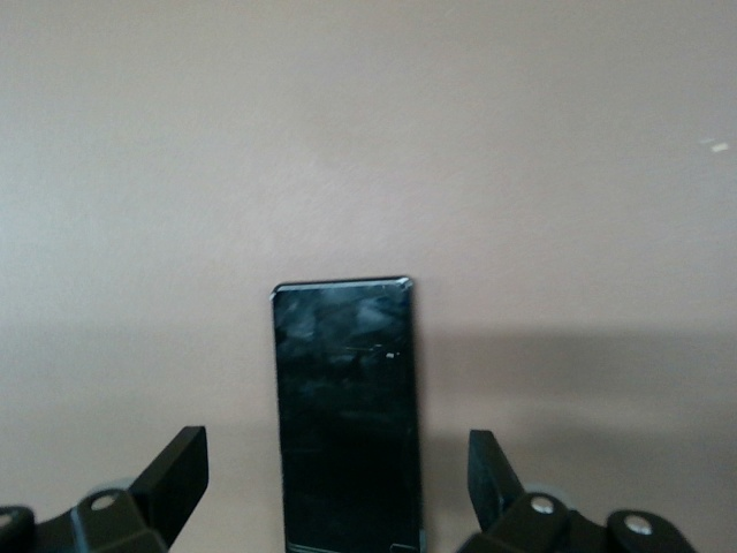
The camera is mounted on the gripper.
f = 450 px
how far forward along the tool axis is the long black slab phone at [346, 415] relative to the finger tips About 61 millimeters
